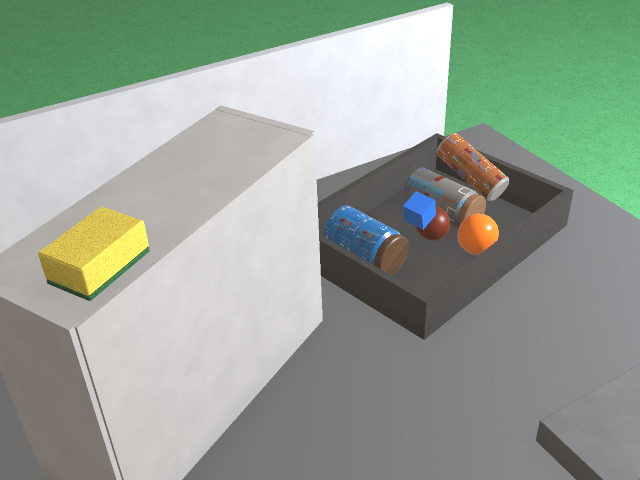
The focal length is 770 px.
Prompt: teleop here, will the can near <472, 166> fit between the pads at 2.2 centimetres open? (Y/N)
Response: N

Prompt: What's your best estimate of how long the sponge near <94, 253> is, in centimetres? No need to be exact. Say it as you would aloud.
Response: eleven centimetres

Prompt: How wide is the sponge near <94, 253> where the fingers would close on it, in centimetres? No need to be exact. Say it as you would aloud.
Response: seven centimetres

